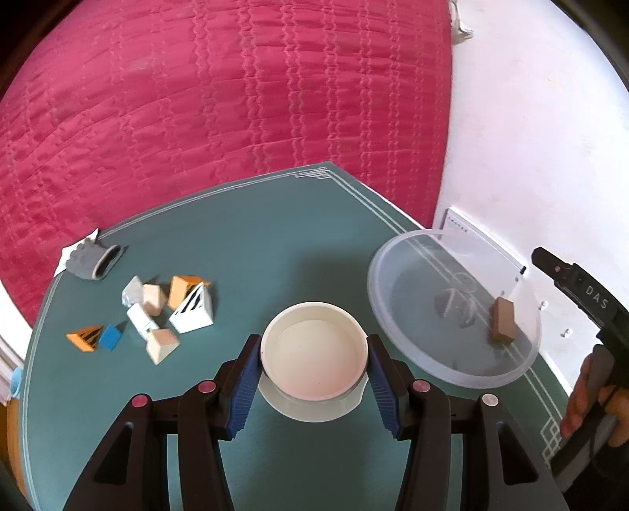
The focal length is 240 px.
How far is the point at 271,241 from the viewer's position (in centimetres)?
35.6

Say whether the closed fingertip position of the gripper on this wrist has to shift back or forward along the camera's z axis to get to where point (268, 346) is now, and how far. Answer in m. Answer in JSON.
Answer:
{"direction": "back", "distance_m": 0.021}

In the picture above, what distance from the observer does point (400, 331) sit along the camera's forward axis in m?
0.199

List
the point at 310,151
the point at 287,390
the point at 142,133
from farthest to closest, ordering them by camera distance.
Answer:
the point at 310,151 → the point at 142,133 → the point at 287,390

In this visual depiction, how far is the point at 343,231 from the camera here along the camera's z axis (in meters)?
0.367

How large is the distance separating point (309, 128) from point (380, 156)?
0.244m

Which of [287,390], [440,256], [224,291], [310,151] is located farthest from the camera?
[310,151]

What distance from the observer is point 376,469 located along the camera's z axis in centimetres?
14.5

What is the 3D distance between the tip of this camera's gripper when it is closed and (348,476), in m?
0.127

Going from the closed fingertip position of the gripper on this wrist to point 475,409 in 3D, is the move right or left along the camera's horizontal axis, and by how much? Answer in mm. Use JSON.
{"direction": "right", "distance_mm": 59}

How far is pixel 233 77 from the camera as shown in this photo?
37.4 cm

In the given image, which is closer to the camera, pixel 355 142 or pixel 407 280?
pixel 407 280

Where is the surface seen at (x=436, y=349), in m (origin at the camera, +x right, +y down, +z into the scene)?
(0.124, 0.075, 0.221)

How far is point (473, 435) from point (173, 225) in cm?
50.8

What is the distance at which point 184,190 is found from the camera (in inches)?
19.48

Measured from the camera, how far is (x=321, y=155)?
1.933ft

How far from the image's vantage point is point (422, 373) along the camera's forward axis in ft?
0.663

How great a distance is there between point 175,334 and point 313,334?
0.675ft

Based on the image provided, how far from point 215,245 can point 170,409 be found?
1.053 feet

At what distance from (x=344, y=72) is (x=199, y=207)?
48.8 centimetres

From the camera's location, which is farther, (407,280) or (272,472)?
(407,280)

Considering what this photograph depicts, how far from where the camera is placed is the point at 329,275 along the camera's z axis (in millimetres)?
302

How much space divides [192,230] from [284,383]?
38.1cm

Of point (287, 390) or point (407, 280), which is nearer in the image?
point (287, 390)

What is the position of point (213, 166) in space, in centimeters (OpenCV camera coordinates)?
(-24.4, -26.0, 49.7)

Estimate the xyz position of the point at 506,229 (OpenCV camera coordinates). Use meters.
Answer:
(0.662, -0.162, 0.640)

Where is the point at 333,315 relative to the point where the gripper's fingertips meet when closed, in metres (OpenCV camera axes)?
(0.009, -0.016, -0.011)
